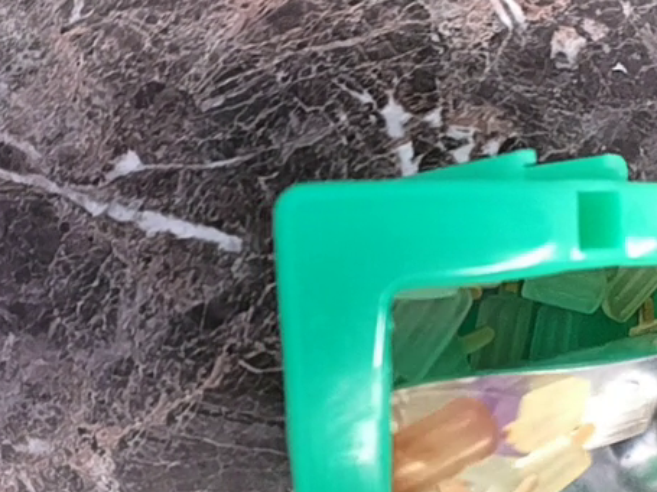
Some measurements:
Prompt: is the spot at (470, 227) behind the spot at (637, 78) depth-wise
True or false?
Response: false

Prompt: Judging from the image, how far is the spot at (168, 248) from the spot at (470, 227)? Report lengths in inches.
Response: 4.3

Prompt: depth from camera for the spot at (110, 346)
Report lengths in inches.
Response: 5.4

Prompt: Could you work out the distance between the spot at (532, 325) and the spot at (637, 78)? Report lengths in inches.
Response: 3.9

